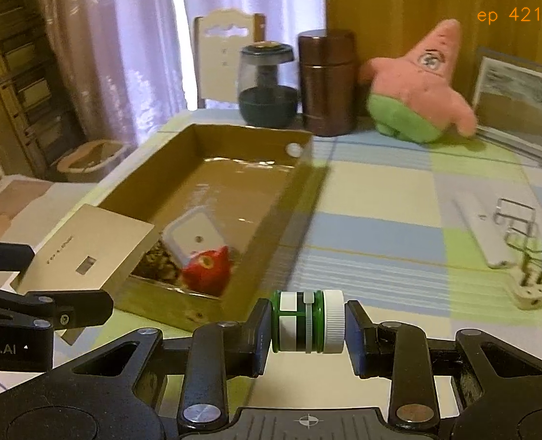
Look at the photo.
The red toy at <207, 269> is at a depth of 32.4 cm.
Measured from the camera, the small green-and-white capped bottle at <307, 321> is 12.8 cm away.
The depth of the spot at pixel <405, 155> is 58.0 cm.
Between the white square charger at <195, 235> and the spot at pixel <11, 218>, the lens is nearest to the white square charger at <195, 235>.
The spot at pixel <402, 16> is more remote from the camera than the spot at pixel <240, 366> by 48.8 cm.
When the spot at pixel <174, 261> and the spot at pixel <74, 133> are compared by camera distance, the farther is the spot at pixel <74, 133>.
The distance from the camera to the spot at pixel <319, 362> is 30.2 cm.
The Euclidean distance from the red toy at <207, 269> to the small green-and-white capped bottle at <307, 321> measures 20.9 cm.
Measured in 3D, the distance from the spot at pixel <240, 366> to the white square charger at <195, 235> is 31.0 cm.
